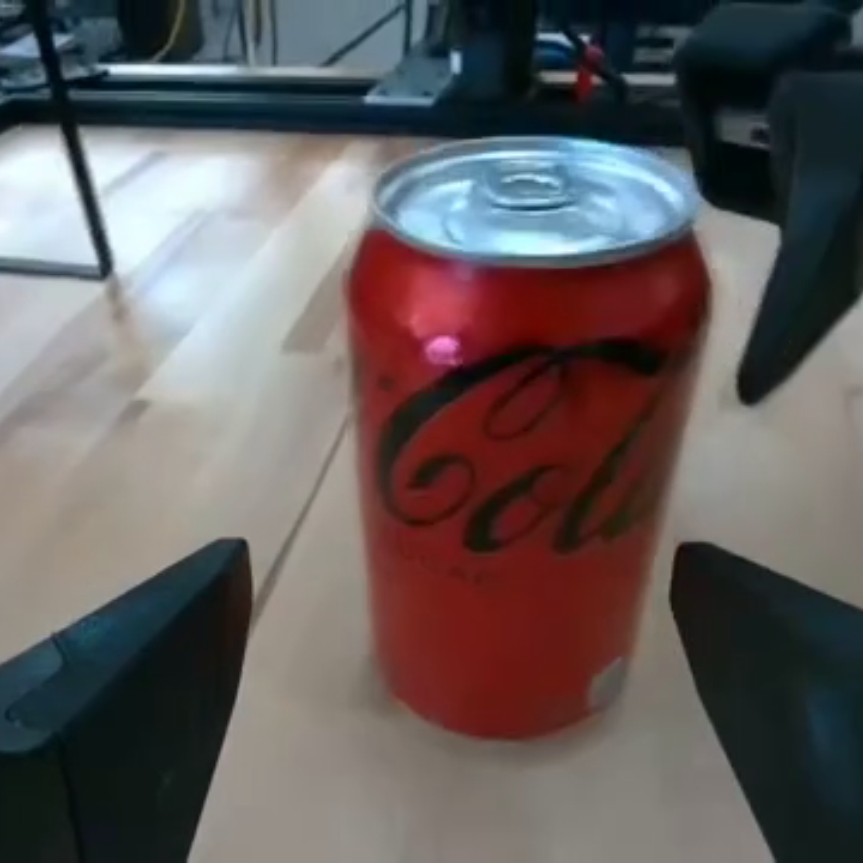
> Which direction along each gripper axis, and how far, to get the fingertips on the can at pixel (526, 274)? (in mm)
Shift 10 millimeters right, 39 millimeters up and 22 millimeters forward.
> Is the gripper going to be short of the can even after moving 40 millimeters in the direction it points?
No.
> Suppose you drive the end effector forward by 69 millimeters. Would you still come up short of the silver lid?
No.
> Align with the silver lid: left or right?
Pretty sure it's right.
